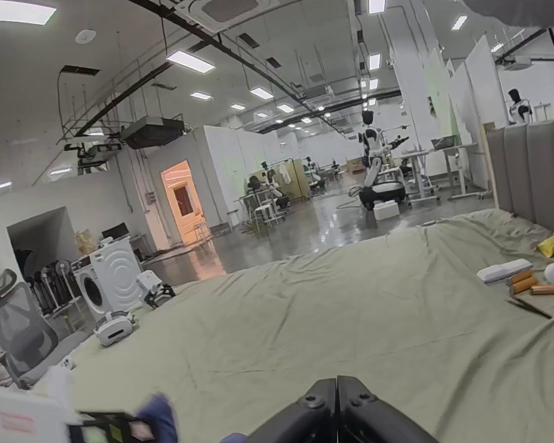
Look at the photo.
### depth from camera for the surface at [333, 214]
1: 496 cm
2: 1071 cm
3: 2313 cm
1

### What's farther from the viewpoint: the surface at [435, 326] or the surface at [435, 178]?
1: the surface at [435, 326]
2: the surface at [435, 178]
2

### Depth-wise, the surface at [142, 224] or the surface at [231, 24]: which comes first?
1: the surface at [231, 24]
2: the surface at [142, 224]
1

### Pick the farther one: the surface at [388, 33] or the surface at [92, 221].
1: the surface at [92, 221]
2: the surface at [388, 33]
1

